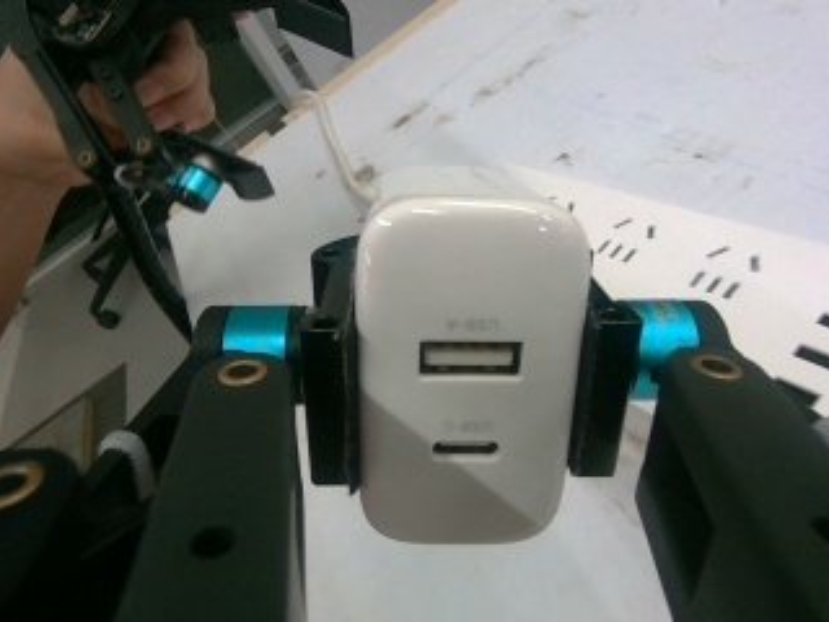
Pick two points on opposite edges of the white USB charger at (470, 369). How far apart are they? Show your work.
Real size ≈ 3.4 cm
Edge pixels: (361, 369), (576, 369)
Size in the image = 576 − 361 = 215 px
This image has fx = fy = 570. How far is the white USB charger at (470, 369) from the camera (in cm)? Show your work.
Distance from the camera = focal length × real size ÷ size in the image = 570 × 3.4 ÷ 215 = 9.0 cm
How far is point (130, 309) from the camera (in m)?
1.991
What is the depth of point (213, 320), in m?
0.094
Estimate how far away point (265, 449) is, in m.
0.062
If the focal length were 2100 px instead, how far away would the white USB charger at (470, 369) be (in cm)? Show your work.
Distance from the camera = focal length × real size ÷ size in the image = 2100 × 3.4 ÷ 215 = 33.2 cm
